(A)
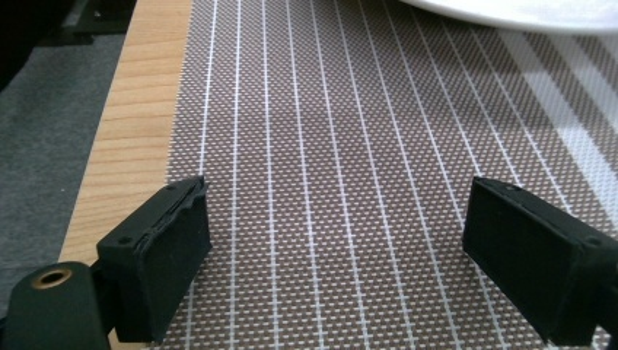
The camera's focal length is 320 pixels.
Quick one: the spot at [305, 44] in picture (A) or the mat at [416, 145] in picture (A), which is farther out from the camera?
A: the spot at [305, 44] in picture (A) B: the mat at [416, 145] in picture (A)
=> A
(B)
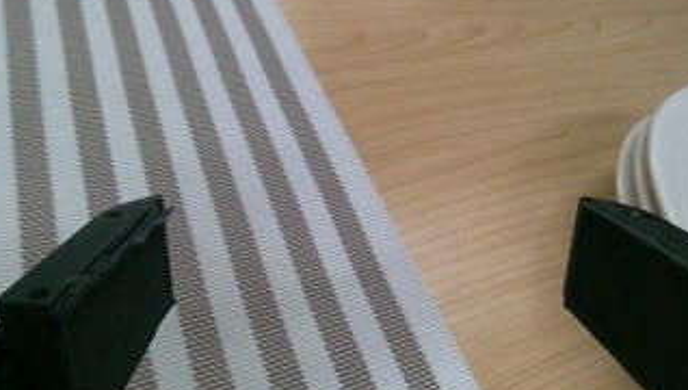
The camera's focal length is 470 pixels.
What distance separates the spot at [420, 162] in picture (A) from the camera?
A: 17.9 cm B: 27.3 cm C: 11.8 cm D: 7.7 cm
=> C
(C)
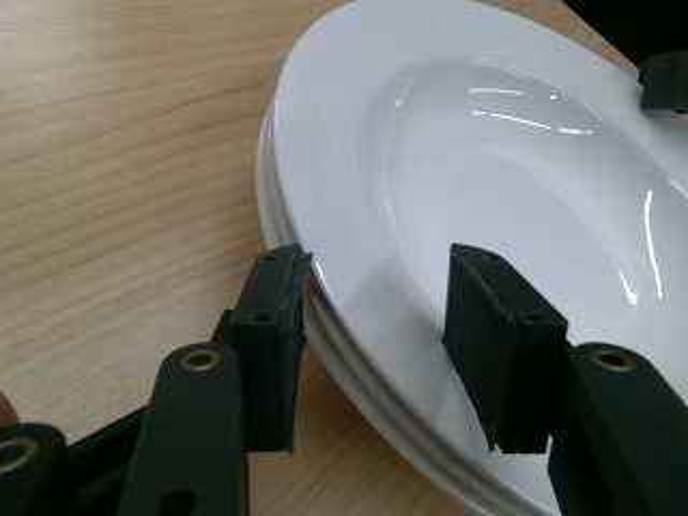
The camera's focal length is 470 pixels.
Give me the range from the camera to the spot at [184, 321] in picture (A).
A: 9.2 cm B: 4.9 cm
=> A
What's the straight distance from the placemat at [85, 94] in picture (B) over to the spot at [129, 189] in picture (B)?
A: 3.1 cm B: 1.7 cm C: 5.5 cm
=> C
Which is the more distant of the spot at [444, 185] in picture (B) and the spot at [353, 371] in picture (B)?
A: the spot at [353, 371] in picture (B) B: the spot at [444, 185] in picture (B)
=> B
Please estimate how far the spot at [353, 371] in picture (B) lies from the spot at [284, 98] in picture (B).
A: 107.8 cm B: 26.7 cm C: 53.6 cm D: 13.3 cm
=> D
